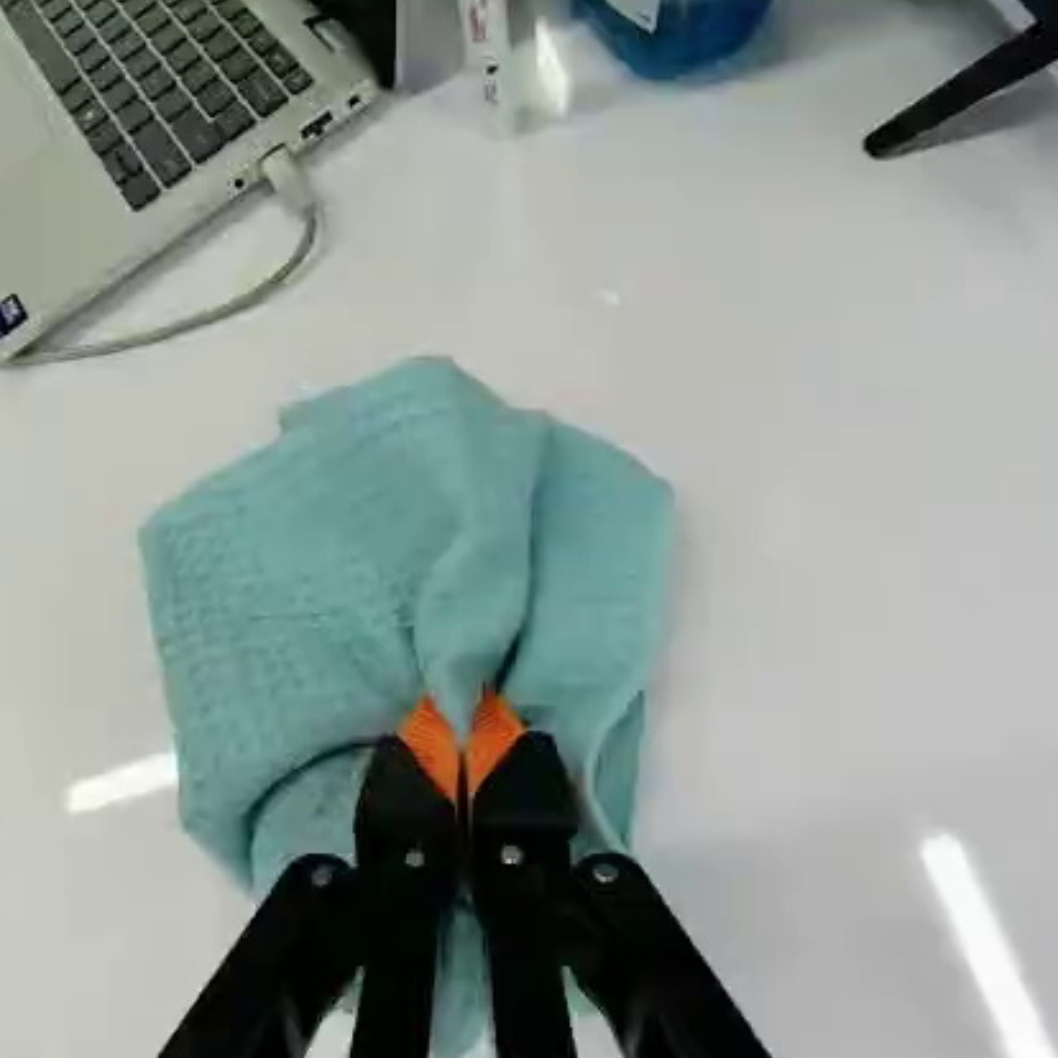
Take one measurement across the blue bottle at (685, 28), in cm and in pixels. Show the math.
Physical size: about 6.9 cm
Edges: (591, 28), (760, 28)
Apparent size = 760 - 591 = 169 px
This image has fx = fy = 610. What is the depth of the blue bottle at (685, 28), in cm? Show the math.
Depth = focal length * physical size / apparent size = 610 * 6.9 / 169 = 24.9 cm
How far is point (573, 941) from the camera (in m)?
0.119
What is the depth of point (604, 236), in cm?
24.7
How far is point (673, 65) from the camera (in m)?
0.252
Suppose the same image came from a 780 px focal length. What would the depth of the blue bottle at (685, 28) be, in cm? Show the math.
Depth = focal length * physical size / apparent size = 780 * 6.9 / 169 = 31.8 cm
